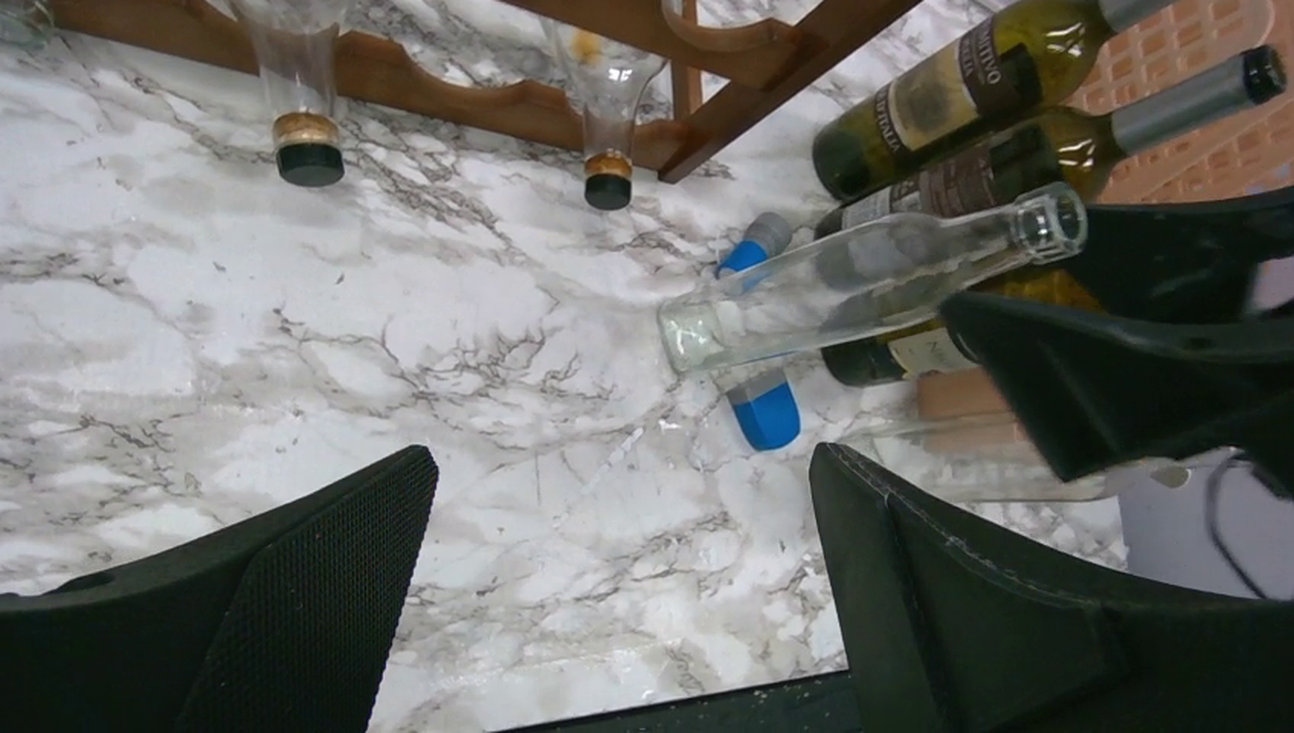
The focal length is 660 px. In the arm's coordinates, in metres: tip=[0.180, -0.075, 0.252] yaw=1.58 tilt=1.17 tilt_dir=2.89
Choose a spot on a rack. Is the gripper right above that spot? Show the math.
Rack: at (769, 57)
Going straight down, the gripper lands at: (399, 495)
Gap right in the image ~ 0.147 m
Gap up in the image ~ 0.233 m
Image right, in the arm's axes = (cos(yaw), sin(yaw)) = (cos(1.58), sin(1.58)) = (-0.009, 1.000)
Image up, in the arm's axes = (-sin(yaw), cos(yaw)) = (-1.000, -0.009)
Move = gap right * image right + gap up * image up = 0.147 * (-0.009, 1.000) + 0.233 * (-1.000, -0.009) = (-0.234, 0.145) m
Goal = tip + move = (0.180, -0.075) + (-0.234, 0.145) = (-0.054, 0.070) m
Distance to move = sqrt((-0.234)**2 + 0.145**2) = 0.275 m
Lined up (within 0.02 m)? 0.275 >= 0.02, so no
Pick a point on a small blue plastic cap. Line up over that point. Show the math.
Small blue plastic cap: at (769, 413)
Going straight down, the gripper lands at: (399, 495)
Gap right in the image ~ 0.243 m
Gap up in the image ~ 0.061 m
Image right, in the arm's axes = (cos(yaw), sin(yaw)) = (cos(1.58), sin(1.58)) = (-0.009, 1.000)
Image up, in the arm's axes = (-sin(yaw), cos(yaw)) = (-1.000, -0.009)
Move = gap right * image right + gap up * image up = 0.243 * (-0.009, 1.000) + 0.061 * (-1.000, -0.009) = (-0.063, 0.242) m
Goal = tip + move = (0.180, -0.075) + (-0.063, 0.242) = (0.117, 0.167) m
Distance to move = sqrt((-0.063)**2 + 0.242**2) = 0.250 m
Lined up before moving (within 0.02 m)? 0.250 >= 0.02, so no
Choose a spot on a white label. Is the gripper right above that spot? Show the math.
White label: at (928, 355)
Going straight down, the gripper lands at: (399, 495)
Gap right in the image ~ 0.328 m
Gap up in the image ~ 0.098 m
Image right, in the arm's axes = (cos(yaw), sin(yaw)) = (cos(1.58), sin(1.58)) = (-0.009, 1.000)
Image up, in the arm's axes = (-sin(yaw), cos(yaw)) = (-1.000, -0.009)
Move = gap right * image right + gap up * image up = 0.328 * (-0.009, 1.000) + 0.098 * (-1.000, -0.009) = (-0.101, 0.327) m
Goal = tip + move = (0.180, -0.075) + (-0.101, 0.327) = (0.079, 0.252) m
Distance to move = sqrt((-0.101)**2 + 0.327**2) = 0.342 m
Lined up (within 0.02 m)? 0.342 >= 0.02, so no
